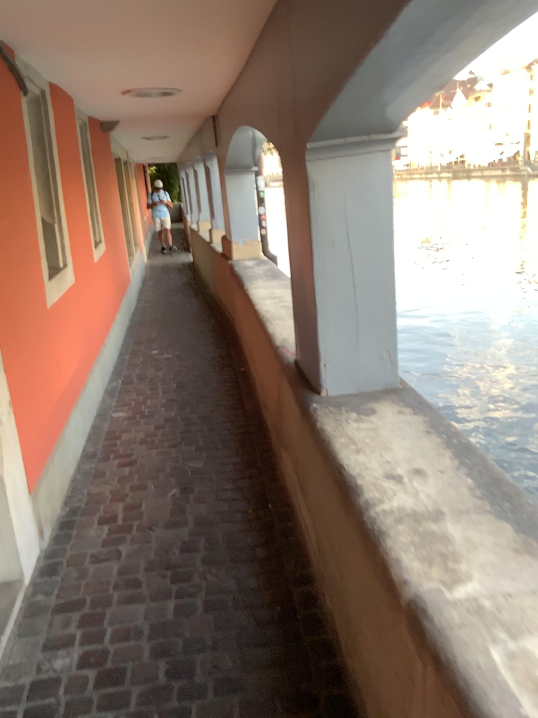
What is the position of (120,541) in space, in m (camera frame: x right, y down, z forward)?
(-0.62, 0.77, 2.45)

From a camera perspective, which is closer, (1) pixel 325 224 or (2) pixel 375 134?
(2) pixel 375 134

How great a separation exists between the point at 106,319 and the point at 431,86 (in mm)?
4031

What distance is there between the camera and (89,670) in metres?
1.79

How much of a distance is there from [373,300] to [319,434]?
541mm

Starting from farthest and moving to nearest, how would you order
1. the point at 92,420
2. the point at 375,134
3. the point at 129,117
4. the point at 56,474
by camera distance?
the point at 129,117 > the point at 92,420 > the point at 56,474 > the point at 375,134

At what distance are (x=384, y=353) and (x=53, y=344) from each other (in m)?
1.69

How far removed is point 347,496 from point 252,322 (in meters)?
2.38

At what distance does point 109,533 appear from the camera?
8.24 ft

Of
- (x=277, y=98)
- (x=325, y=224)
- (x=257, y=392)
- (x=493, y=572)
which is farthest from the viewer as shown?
(x=257, y=392)

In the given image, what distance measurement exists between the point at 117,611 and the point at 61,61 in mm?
2373

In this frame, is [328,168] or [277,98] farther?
[277,98]

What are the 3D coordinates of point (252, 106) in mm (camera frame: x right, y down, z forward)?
(-95, -1331, 3123)

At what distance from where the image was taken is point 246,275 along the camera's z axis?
480 centimetres

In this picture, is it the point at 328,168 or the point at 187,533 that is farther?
the point at 187,533

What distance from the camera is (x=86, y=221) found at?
428 cm

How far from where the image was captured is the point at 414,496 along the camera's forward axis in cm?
145

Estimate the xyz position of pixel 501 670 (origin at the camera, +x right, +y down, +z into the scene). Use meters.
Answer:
(0.37, 0.50, 0.93)

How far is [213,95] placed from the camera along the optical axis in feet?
12.7

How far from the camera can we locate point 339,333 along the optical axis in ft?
6.86

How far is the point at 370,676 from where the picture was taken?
1.40 meters

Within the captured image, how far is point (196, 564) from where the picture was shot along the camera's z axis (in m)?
2.27

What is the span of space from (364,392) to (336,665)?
0.89 meters
